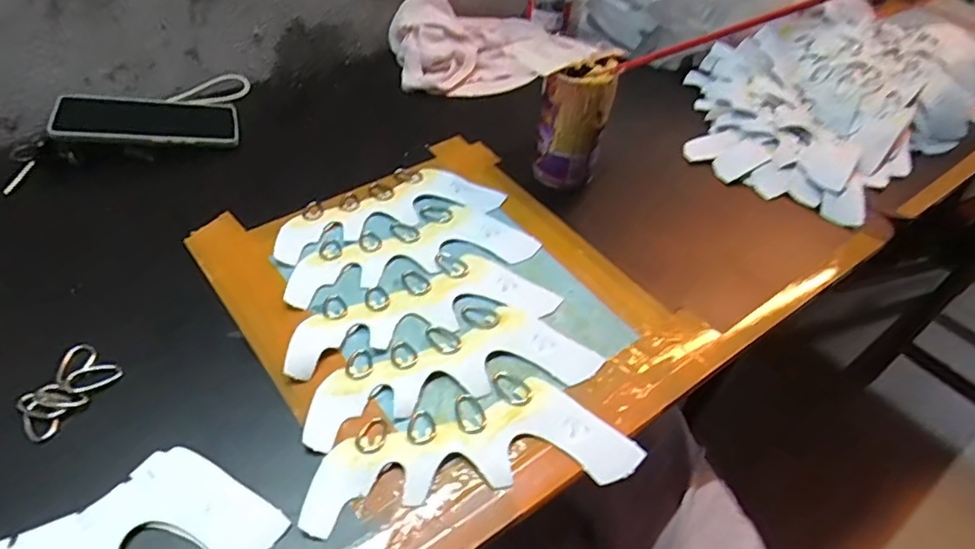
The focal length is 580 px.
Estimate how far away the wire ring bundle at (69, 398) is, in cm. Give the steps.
Opposite edges: (27, 439), (114, 363)
Physical span: about 8.0 cm
Span in the image = sqrt((114 - 27)^2 + (439 - 363)^2) = 116 px
Depth = focal length * physical span / span in the image = 580 * 8.0 / 116 = 40.0 cm
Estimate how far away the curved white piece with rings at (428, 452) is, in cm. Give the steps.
Opposite edges: (298, 518), (643, 450)
Physical span: about 23.8 cm
Span in the image = sqrt((643 - 298)^2 + (518 - 450)^2) = 352 px
Depth = focal length * physical span / span in the image = 580 * 23.8 / 352 = 39.2 cm
